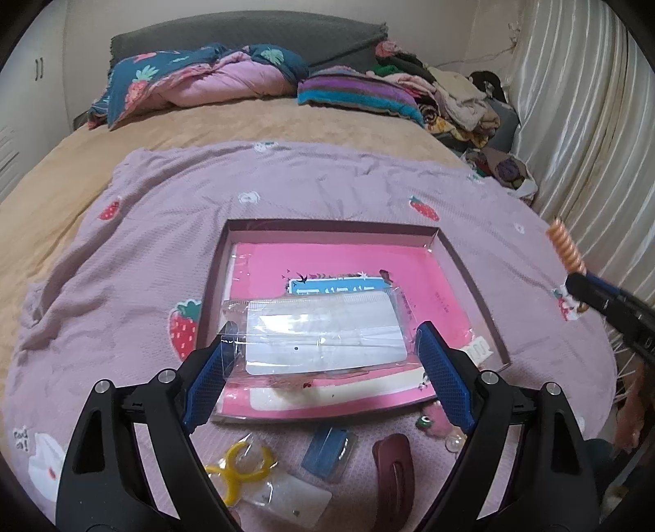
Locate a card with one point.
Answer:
(295, 501)

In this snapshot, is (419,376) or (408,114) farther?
(408,114)

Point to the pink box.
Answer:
[467, 270]

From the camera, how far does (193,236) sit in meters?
0.299

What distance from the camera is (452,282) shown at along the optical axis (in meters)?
0.315

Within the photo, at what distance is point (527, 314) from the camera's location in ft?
0.956

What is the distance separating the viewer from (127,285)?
22.6 cm

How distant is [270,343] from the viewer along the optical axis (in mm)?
98

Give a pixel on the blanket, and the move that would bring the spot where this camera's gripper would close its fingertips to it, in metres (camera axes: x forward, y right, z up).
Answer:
(123, 262), offset (0.111, -0.256, 0.033)

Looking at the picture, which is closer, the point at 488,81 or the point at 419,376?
the point at 419,376

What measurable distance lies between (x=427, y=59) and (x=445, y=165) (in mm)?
1707

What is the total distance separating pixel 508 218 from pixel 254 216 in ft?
1.833

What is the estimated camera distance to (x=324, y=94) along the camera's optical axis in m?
0.913

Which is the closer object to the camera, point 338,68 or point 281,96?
point 281,96

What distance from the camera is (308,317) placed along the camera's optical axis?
109 millimetres

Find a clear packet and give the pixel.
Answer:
(324,340)

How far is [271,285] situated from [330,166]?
1.044 feet

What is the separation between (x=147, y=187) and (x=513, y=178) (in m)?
1.751

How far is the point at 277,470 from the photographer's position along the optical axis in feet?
0.472

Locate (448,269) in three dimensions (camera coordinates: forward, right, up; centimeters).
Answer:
(32.5, 17.1, -1.3)

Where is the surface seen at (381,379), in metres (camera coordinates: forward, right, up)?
(0.217, 0.052, -0.113)
